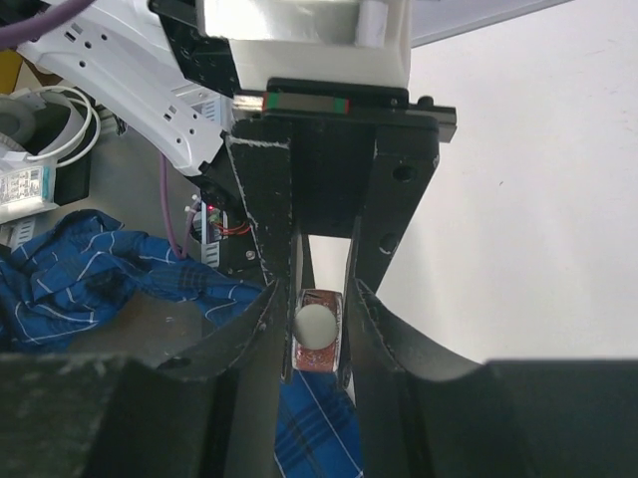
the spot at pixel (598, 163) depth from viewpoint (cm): 49
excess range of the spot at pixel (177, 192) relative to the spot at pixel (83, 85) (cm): 27
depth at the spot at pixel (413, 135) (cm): 12
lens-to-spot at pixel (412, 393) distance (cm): 4
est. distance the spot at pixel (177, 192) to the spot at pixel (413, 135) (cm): 58
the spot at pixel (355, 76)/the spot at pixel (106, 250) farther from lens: spot at pixel (106, 250)
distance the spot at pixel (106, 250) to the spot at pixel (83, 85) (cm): 25
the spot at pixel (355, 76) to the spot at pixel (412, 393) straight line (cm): 11
